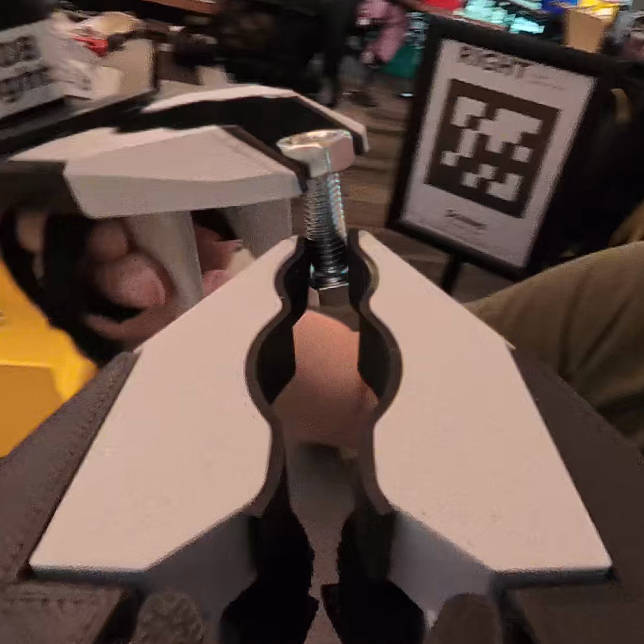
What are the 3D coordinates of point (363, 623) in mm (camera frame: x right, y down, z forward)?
(27, 189, 379)

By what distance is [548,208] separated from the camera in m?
0.76

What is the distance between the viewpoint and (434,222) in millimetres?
860

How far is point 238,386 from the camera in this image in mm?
89

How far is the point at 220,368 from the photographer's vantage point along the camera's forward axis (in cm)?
9.3

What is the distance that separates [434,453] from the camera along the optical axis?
3.08 inches

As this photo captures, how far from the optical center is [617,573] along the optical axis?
0.212 feet

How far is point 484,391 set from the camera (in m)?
0.09

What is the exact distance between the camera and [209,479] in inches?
2.98

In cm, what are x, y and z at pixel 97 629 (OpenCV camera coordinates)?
(-2.3, 3.1, 6.1)

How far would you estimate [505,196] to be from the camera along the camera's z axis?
782 millimetres
